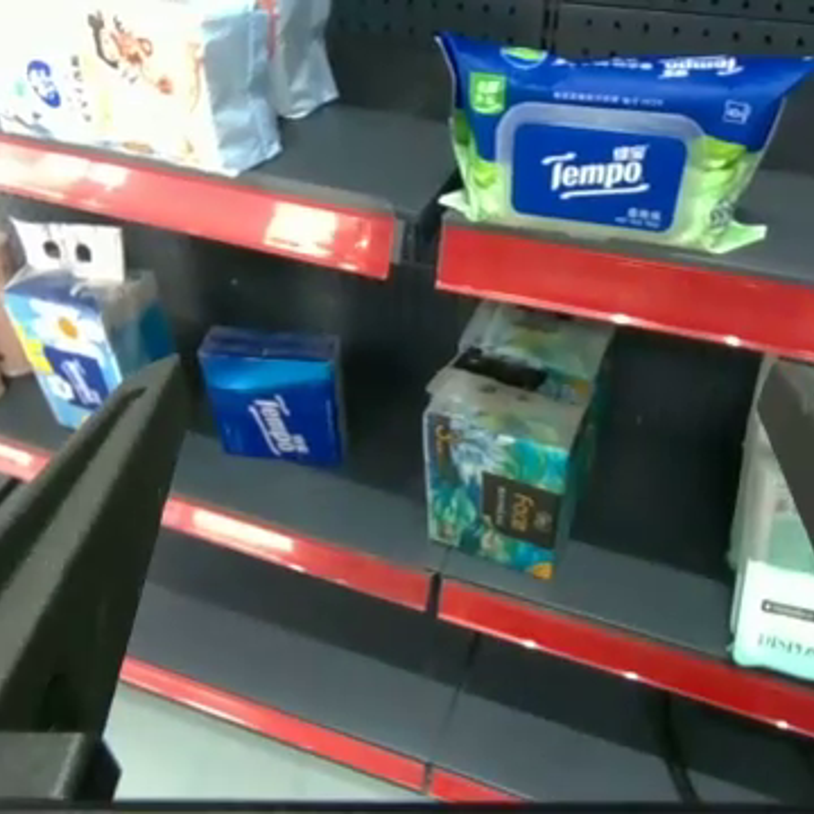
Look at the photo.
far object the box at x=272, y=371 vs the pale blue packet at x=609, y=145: box
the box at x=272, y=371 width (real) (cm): 15.5
